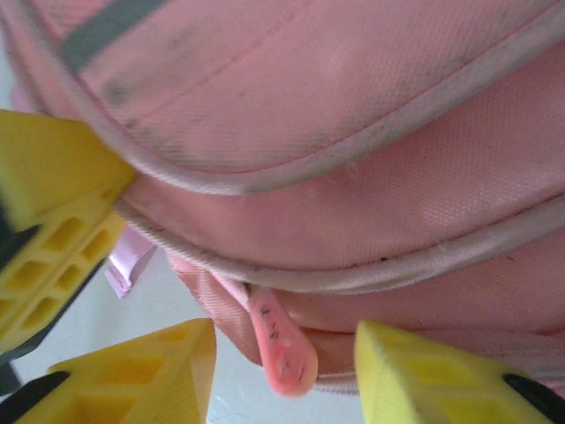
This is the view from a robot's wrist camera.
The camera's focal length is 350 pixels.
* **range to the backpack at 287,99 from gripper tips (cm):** 6.1
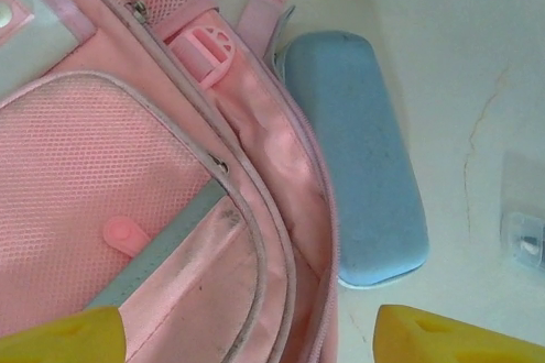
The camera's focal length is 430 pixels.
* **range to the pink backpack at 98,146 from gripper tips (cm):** 12.7
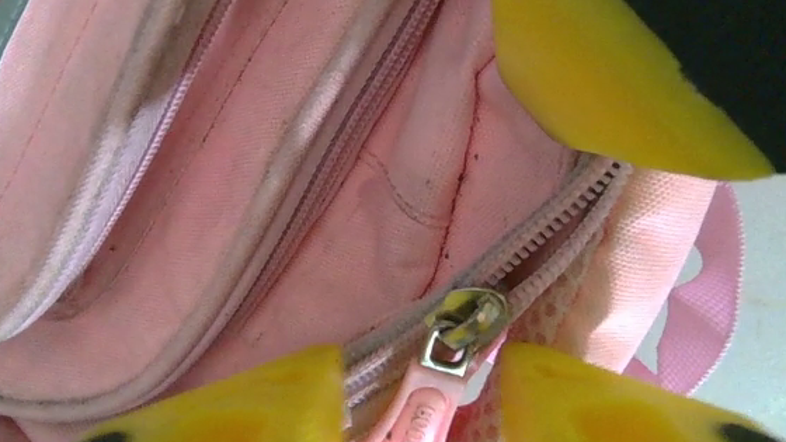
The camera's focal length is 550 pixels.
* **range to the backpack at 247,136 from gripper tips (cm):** 6.3
